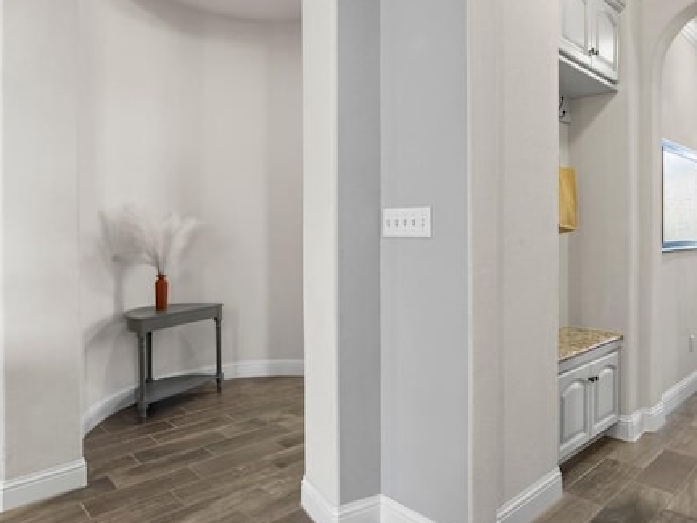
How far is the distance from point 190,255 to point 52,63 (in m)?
1.91

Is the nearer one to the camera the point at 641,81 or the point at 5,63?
the point at 5,63

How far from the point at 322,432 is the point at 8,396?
1374 millimetres

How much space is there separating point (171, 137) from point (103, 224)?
2.80 ft

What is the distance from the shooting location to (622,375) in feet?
10.1

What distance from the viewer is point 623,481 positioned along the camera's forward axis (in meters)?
2.51

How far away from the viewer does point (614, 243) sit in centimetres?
313

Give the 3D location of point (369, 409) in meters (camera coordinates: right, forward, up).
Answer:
(0.09, 2.09, -0.59)

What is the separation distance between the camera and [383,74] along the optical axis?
205 centimetres

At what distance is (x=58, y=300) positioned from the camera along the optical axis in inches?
94.7

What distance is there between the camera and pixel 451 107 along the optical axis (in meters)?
1.82

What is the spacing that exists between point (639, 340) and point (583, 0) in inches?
79.9

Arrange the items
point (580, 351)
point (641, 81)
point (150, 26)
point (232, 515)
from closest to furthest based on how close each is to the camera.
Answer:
point (232, 515), point (580, 351), point (641, 81), point (150, 26)

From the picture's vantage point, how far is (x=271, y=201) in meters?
4.39

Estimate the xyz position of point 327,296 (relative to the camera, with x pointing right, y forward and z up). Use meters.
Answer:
(-0.08, 2.02, -0.14)

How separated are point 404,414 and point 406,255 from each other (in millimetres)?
623

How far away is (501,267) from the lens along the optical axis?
2.02 metres

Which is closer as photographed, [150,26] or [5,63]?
[5,63]

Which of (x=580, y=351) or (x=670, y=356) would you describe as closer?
(x=580, y=351)

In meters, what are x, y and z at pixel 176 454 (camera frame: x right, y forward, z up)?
(-0.92, 2.85, -1.03)

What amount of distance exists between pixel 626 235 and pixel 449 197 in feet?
5.90

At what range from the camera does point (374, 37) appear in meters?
2.04

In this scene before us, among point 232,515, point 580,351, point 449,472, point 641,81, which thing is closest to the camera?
point 449,472
